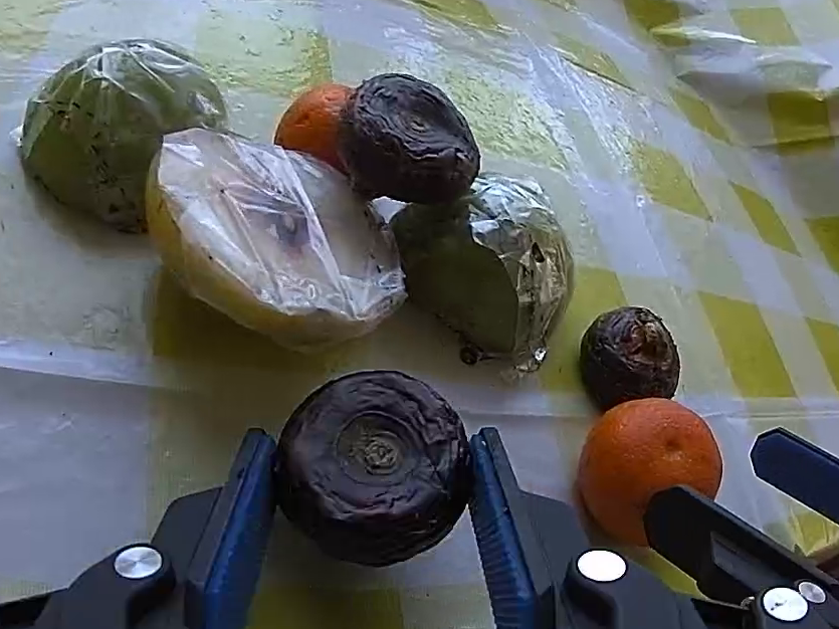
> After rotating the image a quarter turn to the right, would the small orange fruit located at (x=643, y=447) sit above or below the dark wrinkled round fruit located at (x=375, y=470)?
Below
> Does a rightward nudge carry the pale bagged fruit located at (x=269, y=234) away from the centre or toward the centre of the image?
Toward the centre
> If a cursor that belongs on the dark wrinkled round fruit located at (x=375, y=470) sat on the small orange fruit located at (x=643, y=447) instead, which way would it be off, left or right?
Right
